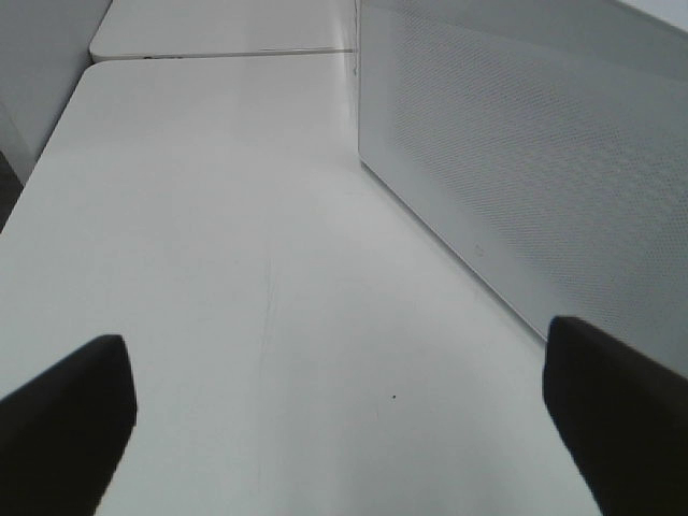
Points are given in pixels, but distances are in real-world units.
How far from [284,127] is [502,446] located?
390 millimetres

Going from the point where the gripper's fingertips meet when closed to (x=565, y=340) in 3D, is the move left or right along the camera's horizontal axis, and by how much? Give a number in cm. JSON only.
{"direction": "right", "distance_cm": 4.6}

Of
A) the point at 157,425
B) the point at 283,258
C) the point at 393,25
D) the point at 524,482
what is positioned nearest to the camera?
the point at 524,482

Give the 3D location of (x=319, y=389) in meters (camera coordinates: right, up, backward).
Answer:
(-0.016, -0.112, -0.382)

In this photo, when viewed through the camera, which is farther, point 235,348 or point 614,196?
point 235,348

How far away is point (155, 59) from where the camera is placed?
2.269 ft

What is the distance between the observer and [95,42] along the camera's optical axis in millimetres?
718

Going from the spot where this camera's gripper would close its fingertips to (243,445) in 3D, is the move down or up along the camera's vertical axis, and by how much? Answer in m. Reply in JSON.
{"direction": "down", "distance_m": 0.109}

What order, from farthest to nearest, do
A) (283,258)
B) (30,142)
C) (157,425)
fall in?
(30,142)
(283,258)
(157,425)

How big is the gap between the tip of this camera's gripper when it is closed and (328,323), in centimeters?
30.1

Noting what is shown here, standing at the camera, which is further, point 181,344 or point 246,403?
point 181,344

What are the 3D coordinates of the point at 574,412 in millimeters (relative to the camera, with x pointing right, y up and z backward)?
(48, -36, -109)

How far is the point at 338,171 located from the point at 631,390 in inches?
18.12

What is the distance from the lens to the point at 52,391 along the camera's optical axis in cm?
9.2

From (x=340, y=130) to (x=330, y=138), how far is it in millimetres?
16

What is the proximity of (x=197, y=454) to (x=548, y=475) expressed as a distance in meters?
0.23

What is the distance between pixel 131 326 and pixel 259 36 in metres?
0.46

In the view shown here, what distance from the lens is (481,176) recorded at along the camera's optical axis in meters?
0.39

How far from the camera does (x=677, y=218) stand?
264mm

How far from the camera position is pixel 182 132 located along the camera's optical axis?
588mm

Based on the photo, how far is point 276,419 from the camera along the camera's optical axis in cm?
36.9

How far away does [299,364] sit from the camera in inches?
15.58

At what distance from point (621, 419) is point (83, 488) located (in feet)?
0.32

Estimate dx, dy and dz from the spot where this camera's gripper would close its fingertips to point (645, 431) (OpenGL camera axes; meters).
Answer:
(0.049, 0.000, 0.034)

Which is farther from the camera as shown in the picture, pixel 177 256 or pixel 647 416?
pixel 177 256

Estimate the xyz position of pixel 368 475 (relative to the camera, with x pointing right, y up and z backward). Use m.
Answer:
(0.017, -0.154, -0.342)

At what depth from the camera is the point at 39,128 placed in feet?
1.89
